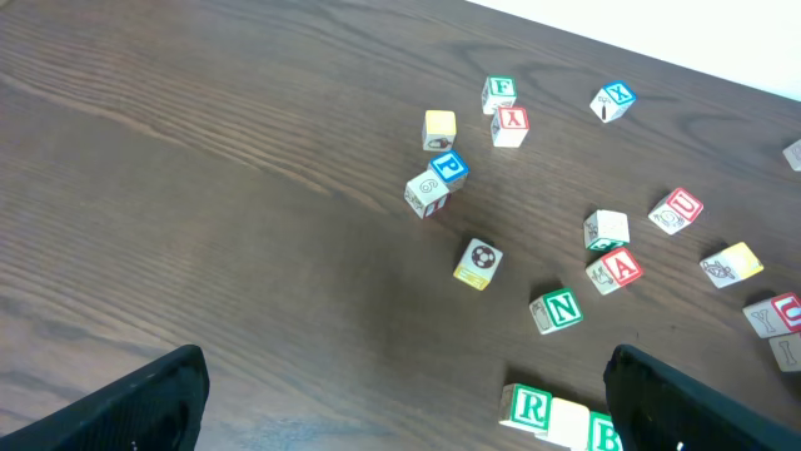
In a left-right mirrored copy of the photo, which side of the plain-sided block located at <605, 224> is the pale wooden cube located at <732, 264> on, left or right?
left
Would pushing the pale block located at <427, 193> to the left, as seen from the camera, move it toward the plain-sided block located at <605, 224>?
no
A horizontal line sweeps down the photo from the top edge. Which of the pale wooden cube located at <732, 264> or the pale block located at <427, 193> does it touch first?
the pale block
Treating the picture as a map oriented with south at the top, which is further south: the pale wooden cube located at <732, 264> or the pale block located at <427, 193>?
the pale block
If someone behind the camera can't find the pale block located at <427, 193>, should I say check to the right or left of the pale wooden cube located at <732, 264>?
left
